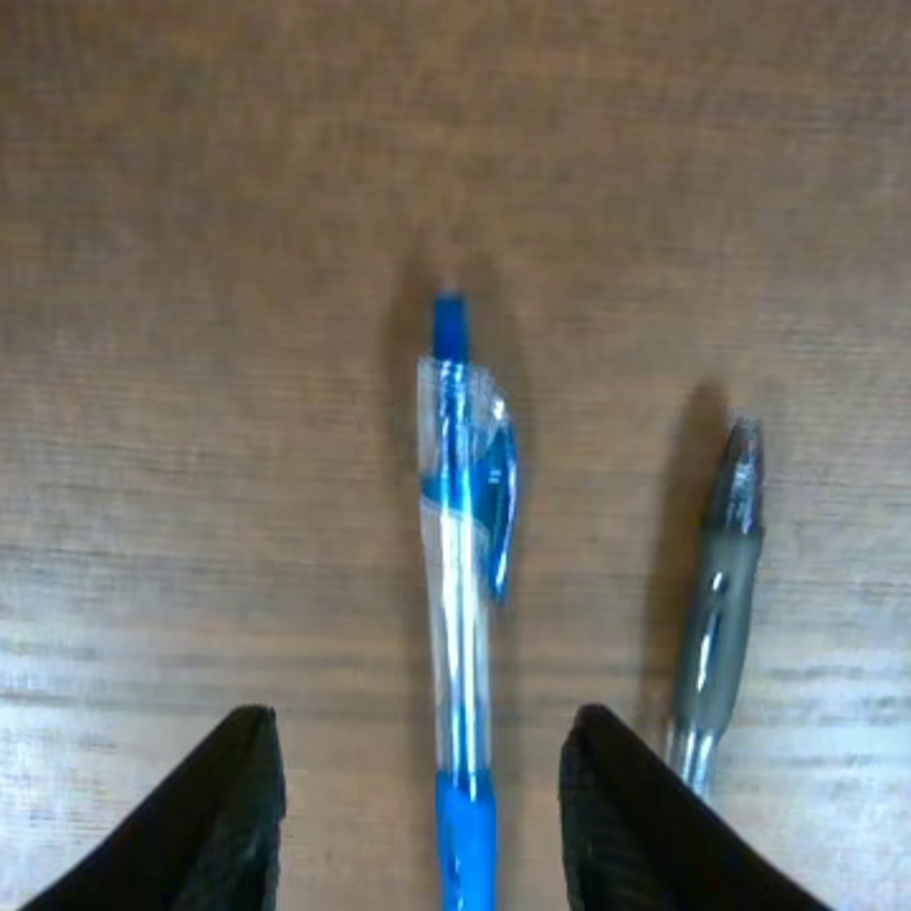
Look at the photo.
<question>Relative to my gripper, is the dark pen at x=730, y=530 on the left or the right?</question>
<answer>right</answer>
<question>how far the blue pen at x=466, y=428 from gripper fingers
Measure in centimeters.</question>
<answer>5.4 centimeters</answer>
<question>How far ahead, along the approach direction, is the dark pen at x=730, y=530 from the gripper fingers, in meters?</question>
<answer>0.050 meters</answer>
